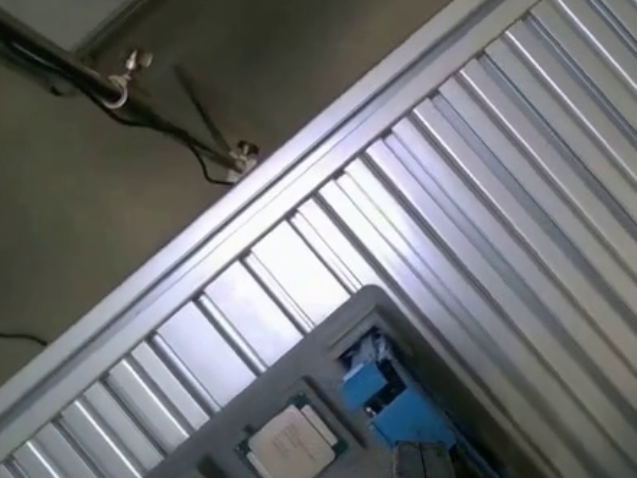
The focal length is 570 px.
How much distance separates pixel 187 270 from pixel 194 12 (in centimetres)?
105.6

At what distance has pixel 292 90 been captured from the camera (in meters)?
1.234

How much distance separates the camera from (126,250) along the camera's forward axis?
1.261m

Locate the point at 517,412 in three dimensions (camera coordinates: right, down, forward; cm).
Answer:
(12.5, 10.9, 34.5)

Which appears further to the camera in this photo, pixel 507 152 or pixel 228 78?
pixel 228 78

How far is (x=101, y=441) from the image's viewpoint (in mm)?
373

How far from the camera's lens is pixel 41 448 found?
37.7cm

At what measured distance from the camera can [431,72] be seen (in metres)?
0.362

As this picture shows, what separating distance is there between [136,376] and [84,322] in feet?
0.155

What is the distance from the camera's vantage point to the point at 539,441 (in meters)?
0.342

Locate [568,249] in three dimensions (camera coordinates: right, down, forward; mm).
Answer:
(159, 6, 347)

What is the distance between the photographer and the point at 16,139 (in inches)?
51.27

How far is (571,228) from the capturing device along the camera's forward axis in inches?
13.65

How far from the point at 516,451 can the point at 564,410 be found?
39mm

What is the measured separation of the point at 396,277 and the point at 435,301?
0.094 feet

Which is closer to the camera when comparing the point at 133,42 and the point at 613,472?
the point at 613,472

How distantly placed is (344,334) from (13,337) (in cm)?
114.4

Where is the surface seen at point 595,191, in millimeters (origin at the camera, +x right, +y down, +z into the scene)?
(178, -31, 349)

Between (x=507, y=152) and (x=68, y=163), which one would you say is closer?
(x=507, y=152)

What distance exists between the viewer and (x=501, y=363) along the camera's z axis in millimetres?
347

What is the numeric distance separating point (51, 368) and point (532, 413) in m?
0.305
